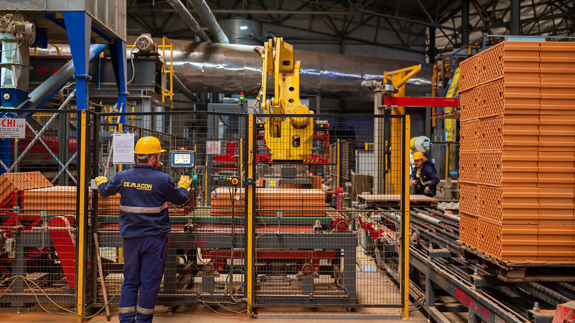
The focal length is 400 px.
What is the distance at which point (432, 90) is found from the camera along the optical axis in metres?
14.8

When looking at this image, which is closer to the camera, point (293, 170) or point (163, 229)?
point (163, 229)

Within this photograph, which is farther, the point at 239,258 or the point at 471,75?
the point at 239,258

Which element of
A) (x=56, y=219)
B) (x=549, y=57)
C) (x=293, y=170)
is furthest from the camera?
(x=293, y=170)

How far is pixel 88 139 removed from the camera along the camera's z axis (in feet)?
14.6

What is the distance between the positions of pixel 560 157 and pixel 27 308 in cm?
563

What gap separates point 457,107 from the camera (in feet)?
35.6

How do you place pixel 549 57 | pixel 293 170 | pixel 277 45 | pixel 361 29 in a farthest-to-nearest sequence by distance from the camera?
pixel 361 29
pixel 277 45
pixel 293 170
pixel 549 57

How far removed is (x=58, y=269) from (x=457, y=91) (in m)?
10.8

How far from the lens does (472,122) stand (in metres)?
3.93

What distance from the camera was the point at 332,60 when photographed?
1430 centimetres

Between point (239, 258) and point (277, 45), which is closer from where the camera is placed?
point (239, 258)

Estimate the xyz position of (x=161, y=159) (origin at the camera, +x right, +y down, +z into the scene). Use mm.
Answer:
(-2143, -32, 6805)

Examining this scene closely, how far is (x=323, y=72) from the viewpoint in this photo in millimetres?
14094

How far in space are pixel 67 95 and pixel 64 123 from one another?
3305mm

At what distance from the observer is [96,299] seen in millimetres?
4559

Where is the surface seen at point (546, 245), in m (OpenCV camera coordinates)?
(2.15, 0.70, 3.32)

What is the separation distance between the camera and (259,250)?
4.63m

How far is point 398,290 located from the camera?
4.85 m

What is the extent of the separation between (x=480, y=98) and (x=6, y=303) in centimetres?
570

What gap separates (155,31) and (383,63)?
11372 millimetres

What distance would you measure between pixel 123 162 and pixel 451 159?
13.3 meters

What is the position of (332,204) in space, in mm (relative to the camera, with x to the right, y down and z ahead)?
(596, 574, 5285)
